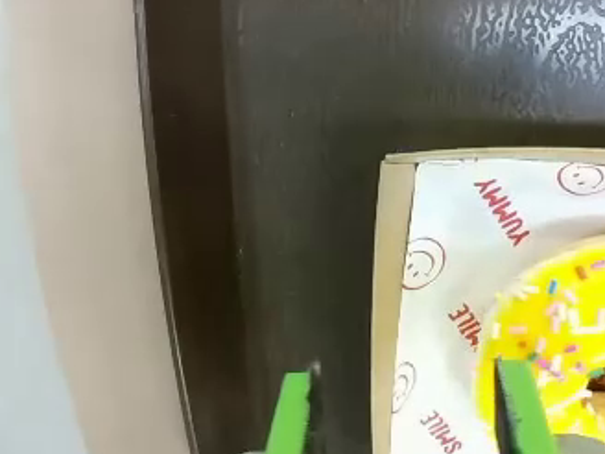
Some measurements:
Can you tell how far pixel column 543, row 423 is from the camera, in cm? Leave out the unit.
11.4
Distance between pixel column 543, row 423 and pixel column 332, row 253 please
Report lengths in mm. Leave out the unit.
121
